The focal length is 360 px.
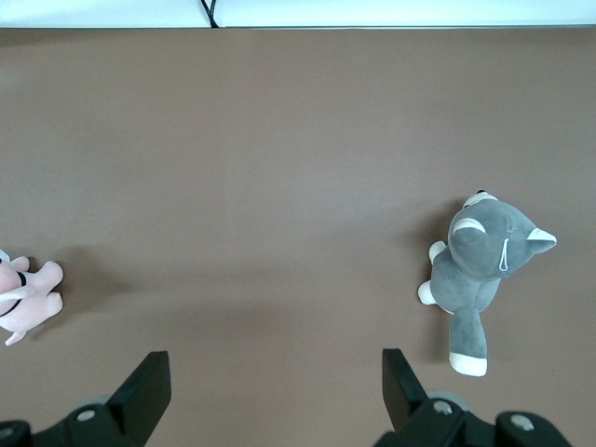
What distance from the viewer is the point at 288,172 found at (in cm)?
63.6

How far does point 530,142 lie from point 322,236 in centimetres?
40.6

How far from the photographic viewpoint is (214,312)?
2.086 feet

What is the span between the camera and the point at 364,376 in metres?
0.637

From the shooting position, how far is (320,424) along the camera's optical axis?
2.089 feet

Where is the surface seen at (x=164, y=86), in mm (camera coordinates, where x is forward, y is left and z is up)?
(637, 241, 247)

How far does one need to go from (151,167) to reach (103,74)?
0.611ft

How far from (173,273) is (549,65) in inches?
30.04

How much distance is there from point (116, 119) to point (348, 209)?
442 mm

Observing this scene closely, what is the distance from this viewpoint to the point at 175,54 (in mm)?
637

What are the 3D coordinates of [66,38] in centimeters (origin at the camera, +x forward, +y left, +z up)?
(63.7, 41.7, 33.3)

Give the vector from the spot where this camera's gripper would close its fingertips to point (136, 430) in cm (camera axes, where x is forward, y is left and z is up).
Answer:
(-4.5, 4.4, -0.9)

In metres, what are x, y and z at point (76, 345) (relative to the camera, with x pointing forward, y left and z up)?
(0.634, 0.397, -0.213)

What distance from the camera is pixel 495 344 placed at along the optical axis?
0.636m

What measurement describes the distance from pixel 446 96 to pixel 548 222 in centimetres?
28.9

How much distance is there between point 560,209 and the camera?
0.636 m

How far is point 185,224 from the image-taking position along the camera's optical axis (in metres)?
0.635

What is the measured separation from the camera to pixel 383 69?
2.087 feet

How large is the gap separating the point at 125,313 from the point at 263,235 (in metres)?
0.281

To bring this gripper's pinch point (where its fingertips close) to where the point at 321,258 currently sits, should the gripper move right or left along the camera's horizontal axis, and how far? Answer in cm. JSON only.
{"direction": "right", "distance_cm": 4.9}

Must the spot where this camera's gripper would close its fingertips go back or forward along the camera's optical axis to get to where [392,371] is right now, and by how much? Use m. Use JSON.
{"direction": "back", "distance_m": 0.033}

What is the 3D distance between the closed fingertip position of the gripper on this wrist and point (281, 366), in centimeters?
51.0
